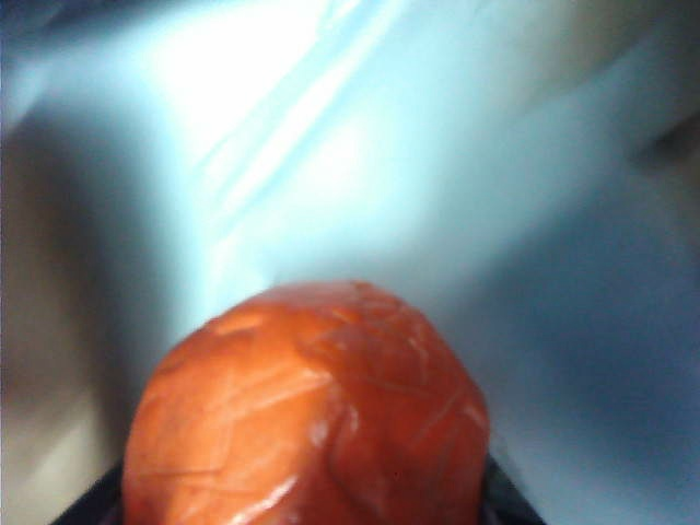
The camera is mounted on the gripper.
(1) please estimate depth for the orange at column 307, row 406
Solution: about 70 millimetres
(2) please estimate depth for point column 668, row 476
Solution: about 111 millimetres
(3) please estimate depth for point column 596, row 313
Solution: about 119 millimetres
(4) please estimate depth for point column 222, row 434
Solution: about 71 millimetres
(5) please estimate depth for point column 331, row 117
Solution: about 155 millimetres
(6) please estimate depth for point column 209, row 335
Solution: about 86 millimetres
